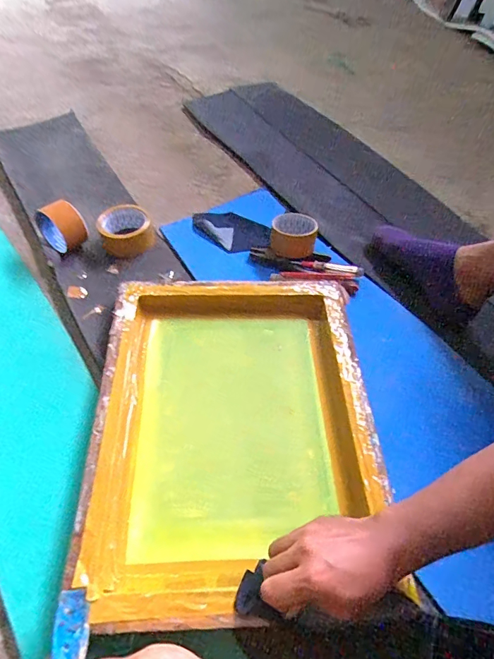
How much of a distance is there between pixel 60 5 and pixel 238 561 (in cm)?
182.1

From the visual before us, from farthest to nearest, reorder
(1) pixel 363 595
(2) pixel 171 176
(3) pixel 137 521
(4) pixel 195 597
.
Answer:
(2) pixel 171 176
(3) pixel 137 521
(4) pixel 195 597
(1) pixel 363 595

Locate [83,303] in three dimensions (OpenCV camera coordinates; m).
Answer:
(-0.263, -0.042, 0.660)

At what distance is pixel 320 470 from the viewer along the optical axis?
522mm

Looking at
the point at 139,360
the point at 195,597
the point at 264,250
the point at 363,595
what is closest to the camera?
the point at 363,595

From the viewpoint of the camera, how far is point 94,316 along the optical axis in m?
0.641

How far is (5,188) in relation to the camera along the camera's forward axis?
82.7cm

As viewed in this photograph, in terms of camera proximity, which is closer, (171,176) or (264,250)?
(264,250)

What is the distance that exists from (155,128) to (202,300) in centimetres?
61.0

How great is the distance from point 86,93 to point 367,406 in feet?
3.627

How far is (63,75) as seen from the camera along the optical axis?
1.170 m

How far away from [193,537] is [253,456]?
0.122 metres

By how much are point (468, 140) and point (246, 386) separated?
0.442 meters

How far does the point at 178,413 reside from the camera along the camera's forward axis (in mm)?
561

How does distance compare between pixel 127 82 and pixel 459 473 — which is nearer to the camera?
pixel 459 473

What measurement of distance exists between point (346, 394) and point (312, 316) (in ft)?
0.467

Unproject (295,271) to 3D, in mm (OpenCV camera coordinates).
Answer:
(84, -100, 709)

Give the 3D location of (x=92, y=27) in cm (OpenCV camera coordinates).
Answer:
(-49.1, -96.3, 130.3)

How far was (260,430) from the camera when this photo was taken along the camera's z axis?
56.1 cm

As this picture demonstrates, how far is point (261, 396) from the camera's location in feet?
1.941

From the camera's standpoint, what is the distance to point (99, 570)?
16.89 inches

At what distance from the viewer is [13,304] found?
66.0 centimetres

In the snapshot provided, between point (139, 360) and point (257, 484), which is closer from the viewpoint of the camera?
point (257, 484)
